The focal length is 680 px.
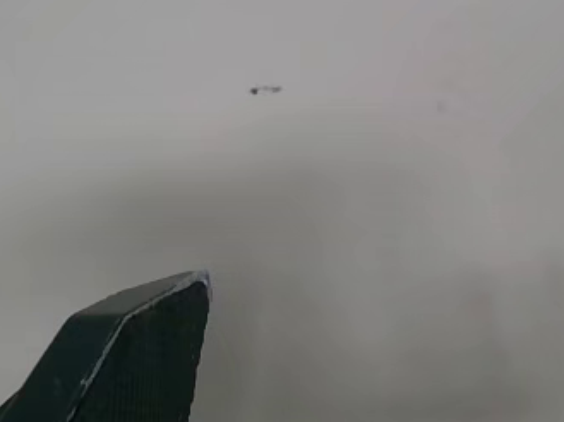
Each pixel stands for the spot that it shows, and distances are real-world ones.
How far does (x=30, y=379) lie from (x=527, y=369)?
10.0cm

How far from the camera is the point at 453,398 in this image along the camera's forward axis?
134 millimetres

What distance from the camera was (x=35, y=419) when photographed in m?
0.07

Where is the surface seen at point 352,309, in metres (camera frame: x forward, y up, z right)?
(0.153, -0.022, 0.016)

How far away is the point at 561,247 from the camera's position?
0.497 feet

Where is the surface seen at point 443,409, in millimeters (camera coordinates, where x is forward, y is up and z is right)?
(133, -40, 32)

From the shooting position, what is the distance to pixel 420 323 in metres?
0.15

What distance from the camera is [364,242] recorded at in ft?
0.54

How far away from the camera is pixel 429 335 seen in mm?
146

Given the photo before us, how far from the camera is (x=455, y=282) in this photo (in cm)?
15.3

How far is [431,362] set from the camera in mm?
141

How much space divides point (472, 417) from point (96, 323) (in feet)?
0.27

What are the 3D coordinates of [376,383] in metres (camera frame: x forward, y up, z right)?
(0.140, -0.036, 0.020)

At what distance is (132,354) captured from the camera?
0.252 ft
